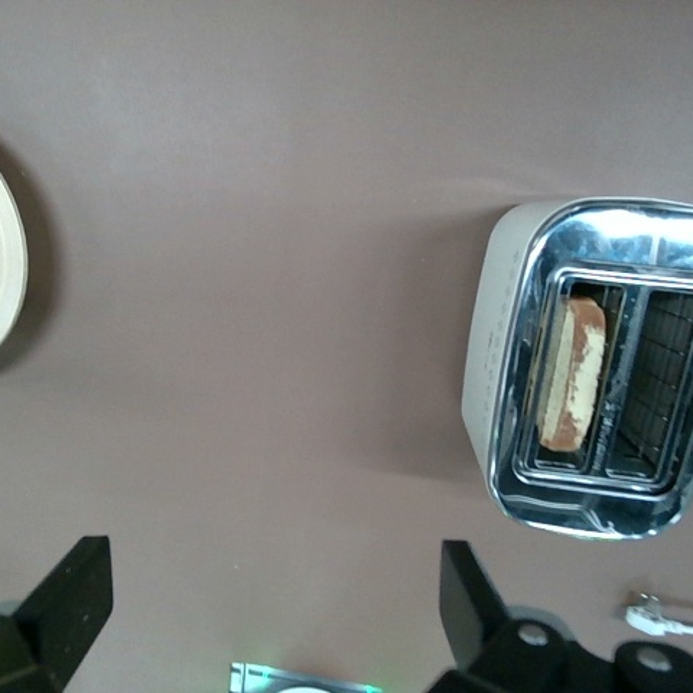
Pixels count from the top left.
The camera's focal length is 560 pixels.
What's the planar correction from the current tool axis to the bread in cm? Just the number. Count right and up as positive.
[17.9, 4.9]
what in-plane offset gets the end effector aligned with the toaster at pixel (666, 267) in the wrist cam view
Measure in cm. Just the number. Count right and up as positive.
[24.3, 8.9]
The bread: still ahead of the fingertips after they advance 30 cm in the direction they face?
no
